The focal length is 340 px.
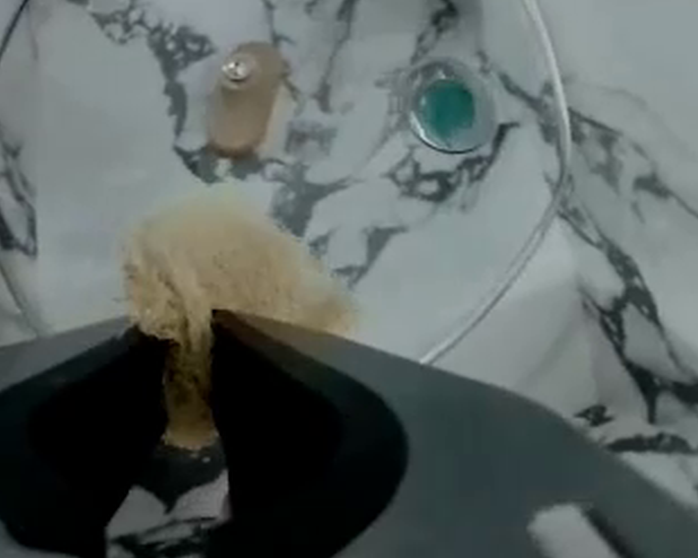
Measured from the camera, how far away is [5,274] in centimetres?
13.2

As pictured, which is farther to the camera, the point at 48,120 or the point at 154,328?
the point at 48,120

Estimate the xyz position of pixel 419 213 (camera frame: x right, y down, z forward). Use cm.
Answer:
(4.0, -3.5, 20.1)

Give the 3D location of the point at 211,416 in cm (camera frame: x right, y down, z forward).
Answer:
(-4.3, 5.1, 11.7)

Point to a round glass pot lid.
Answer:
(136, 64)

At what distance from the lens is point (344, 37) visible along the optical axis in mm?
188

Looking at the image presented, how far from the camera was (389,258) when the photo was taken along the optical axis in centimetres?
20.0

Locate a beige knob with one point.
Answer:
(247, 100)

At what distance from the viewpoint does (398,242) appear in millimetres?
200

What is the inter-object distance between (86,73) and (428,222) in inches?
9.83

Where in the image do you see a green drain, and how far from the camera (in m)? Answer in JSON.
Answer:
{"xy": [450, 114], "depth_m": 0.200}

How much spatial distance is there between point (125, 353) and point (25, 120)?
20.7 centimetres

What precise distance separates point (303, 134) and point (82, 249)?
155 mm

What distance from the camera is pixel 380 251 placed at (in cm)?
19.9

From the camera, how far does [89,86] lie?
15.9 centimetres

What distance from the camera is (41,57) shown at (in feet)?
0.483

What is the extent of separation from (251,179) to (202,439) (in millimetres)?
132

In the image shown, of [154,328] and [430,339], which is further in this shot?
[430,339]

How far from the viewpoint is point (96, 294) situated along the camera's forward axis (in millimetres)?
170

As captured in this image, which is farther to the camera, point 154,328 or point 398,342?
point 398,342
